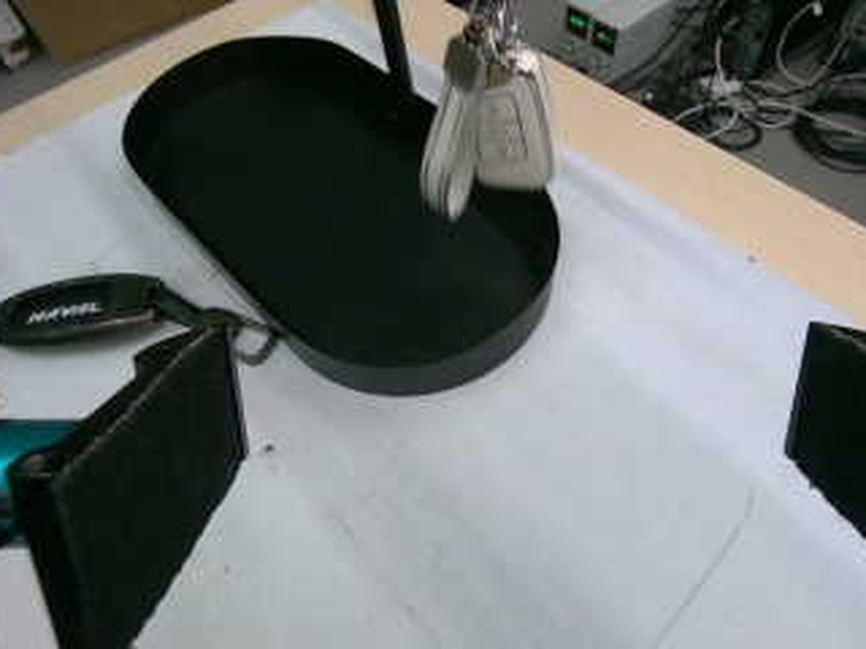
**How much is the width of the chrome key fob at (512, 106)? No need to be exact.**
Roughly 28 millimetres.

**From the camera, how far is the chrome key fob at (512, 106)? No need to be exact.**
Roughly 224 millimetres.

